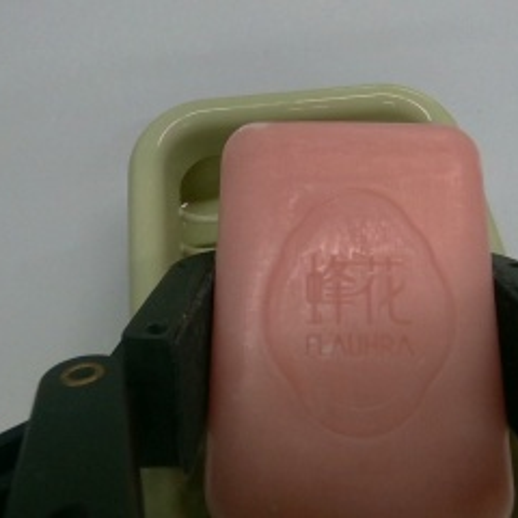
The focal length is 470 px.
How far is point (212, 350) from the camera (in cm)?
8.2
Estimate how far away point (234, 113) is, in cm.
12.0
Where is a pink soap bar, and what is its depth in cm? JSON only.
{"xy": [357, 430], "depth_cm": 7.4}
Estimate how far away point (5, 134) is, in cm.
15.2
